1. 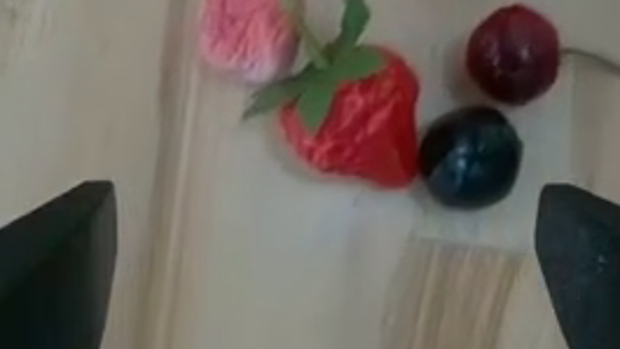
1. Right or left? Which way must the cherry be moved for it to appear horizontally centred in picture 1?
Left
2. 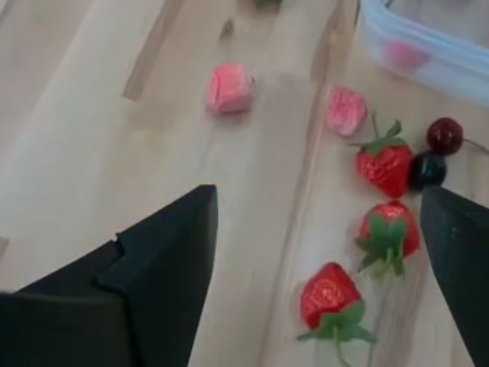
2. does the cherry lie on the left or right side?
Right
